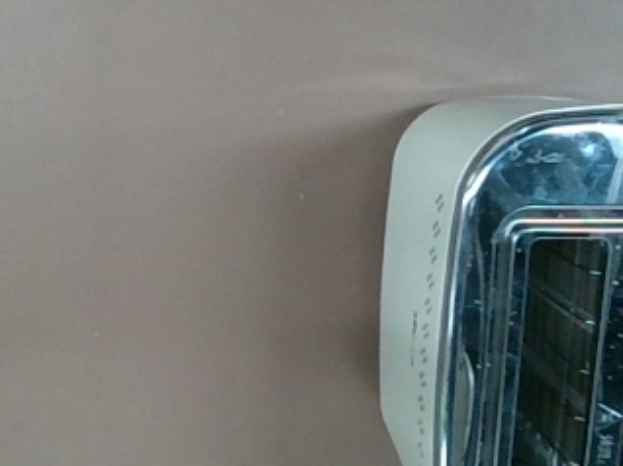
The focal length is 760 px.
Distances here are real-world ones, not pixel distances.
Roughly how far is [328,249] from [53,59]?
0.225m

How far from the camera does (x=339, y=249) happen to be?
1.738 ft

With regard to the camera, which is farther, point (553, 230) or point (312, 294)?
point (312, 294)

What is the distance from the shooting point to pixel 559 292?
39.4 cm

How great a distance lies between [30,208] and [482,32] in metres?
0.324

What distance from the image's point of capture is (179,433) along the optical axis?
0.547m

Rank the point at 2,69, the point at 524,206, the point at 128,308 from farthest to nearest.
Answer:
the point at 128,308 > the point at 2,69 > the point at 524,206

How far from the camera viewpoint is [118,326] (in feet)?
1.726

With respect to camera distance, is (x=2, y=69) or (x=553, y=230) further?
(x=2, y=69)

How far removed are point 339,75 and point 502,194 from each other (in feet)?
0.632

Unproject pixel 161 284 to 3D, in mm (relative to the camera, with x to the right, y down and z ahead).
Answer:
(-106, 36, 523)

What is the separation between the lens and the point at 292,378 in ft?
1.791

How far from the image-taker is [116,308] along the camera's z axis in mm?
523

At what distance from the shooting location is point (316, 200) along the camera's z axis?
0.522m

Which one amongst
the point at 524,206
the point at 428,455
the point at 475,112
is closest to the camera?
the point at 524,206

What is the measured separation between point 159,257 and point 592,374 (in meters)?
0.282

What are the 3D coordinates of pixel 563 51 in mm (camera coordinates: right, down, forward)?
(162, -118, 518)

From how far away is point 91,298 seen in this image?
520 millimetres

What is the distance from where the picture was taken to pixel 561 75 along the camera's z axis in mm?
521

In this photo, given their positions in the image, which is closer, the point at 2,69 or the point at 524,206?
the point at 524,206

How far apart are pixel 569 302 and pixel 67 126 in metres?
0.325

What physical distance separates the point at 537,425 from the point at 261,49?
0.923 ft

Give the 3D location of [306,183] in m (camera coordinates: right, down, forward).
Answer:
(-0.005, -0.034, 0.518)
